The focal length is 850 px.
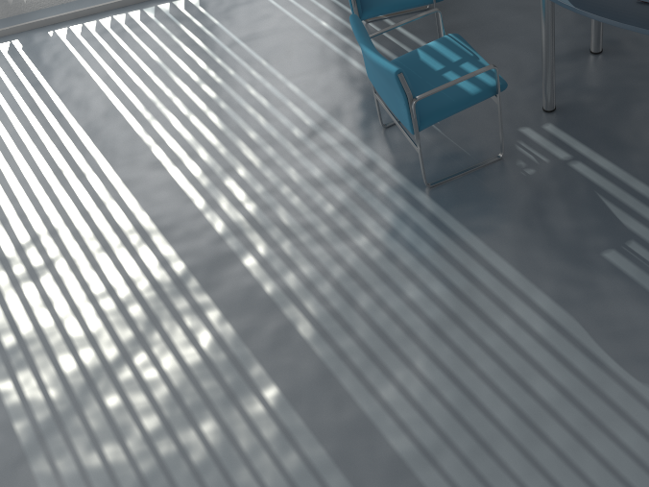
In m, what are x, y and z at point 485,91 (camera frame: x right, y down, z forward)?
(0.70, -0.66, 3.67)

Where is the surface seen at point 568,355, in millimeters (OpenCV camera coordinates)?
(911, 417, 3217)

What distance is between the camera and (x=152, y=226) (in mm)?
4118

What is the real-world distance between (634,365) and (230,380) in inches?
60.4

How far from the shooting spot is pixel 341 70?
15.2ft

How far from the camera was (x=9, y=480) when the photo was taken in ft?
11.0

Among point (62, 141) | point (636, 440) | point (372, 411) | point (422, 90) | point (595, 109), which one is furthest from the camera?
point (62, 141)

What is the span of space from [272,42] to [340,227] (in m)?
1.57

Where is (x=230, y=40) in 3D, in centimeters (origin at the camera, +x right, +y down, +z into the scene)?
(-56, -121, 502)

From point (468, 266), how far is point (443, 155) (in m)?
0.69

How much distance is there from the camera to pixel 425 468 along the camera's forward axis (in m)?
3.05

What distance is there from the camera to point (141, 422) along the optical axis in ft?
11.2

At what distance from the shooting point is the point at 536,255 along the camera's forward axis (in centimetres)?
355

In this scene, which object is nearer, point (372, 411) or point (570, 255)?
point (372, 411)

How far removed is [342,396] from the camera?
330 centimetres

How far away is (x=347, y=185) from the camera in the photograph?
13.2 ft

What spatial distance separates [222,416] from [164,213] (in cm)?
121

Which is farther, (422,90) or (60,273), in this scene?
(60,273)

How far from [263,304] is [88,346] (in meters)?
0.78

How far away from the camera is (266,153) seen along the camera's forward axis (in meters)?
4.30

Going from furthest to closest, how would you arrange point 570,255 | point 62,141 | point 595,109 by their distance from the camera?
point 62,141 > point 595,109 > point 570,255

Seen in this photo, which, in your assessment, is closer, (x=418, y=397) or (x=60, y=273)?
(x=418, y=397)

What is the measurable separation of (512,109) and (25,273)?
2486mm
